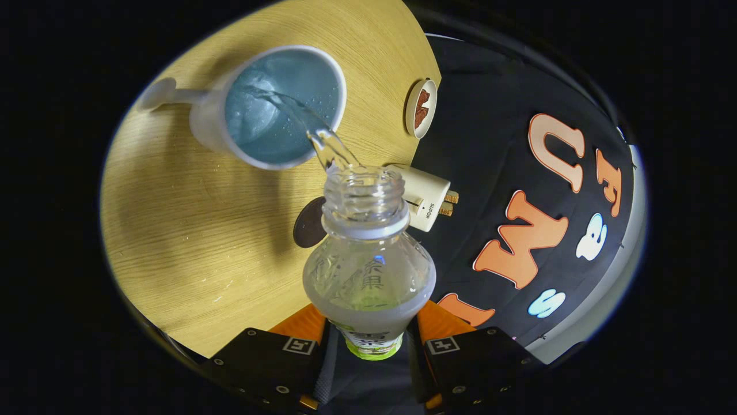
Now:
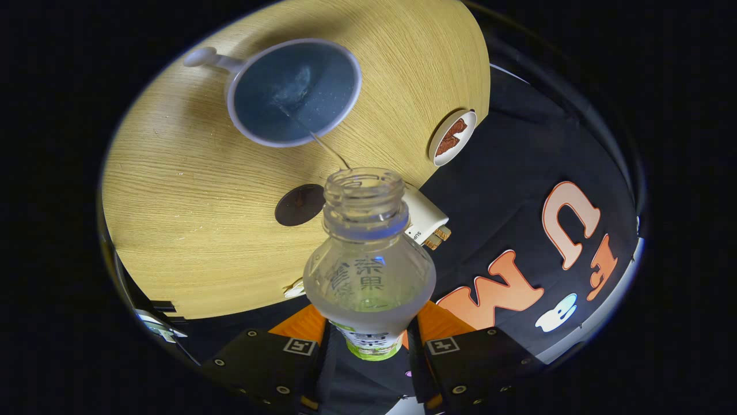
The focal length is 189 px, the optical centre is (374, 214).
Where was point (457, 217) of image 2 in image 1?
[457, 178]
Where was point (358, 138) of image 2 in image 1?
[342, 137]
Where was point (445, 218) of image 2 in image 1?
[447, 182]
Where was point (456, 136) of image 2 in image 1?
[424, 106]
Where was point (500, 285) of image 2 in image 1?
[524, 227]
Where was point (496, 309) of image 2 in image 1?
[532, 251]
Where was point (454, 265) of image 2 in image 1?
[473, 223]
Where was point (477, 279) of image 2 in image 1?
[500, 228]
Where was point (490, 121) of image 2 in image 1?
[447, 83]
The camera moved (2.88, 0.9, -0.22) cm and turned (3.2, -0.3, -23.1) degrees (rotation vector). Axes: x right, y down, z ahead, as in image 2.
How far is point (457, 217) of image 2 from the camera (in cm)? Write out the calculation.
Same point in image 1: (457, 178)
Lens distortion: too large to triangulate
Estimated depth ≈ 58.1 cm
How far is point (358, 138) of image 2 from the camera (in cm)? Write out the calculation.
Same point in image 1: (342, 137)
Lens distortion: too large to triangulate
Estimated depth ≈ 25.9 cm
